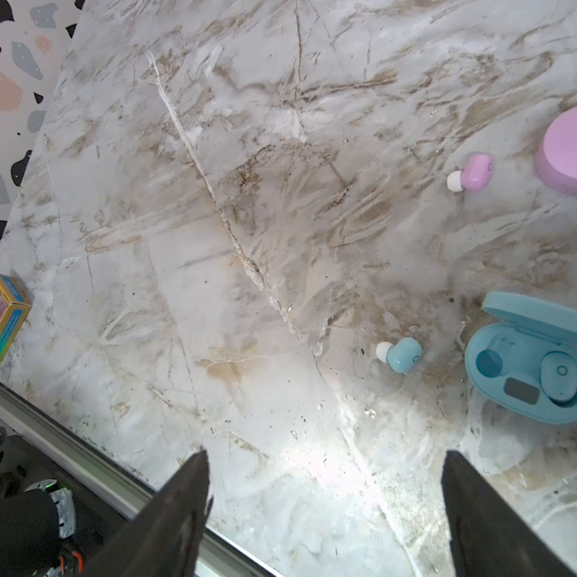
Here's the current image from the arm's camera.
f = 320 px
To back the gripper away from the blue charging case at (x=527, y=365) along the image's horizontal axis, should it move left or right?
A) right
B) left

B

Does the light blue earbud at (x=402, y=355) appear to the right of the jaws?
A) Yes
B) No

A

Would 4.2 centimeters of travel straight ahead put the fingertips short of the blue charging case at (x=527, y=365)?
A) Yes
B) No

A

